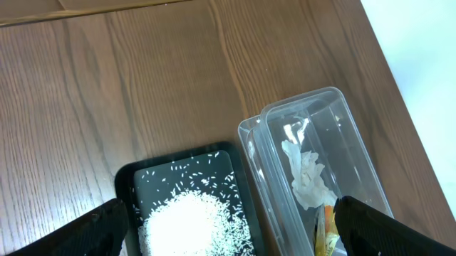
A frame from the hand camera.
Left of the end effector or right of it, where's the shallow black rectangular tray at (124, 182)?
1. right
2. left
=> 2. left
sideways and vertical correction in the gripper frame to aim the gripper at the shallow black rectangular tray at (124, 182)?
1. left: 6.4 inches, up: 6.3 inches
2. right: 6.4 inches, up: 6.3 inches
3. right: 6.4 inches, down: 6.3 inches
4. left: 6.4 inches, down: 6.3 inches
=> 4. left: 6.4 inches, down: 6.3 inches
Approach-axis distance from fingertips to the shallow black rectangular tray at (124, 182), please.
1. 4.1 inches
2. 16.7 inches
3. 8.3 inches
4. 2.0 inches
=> 3. 8.3 inches
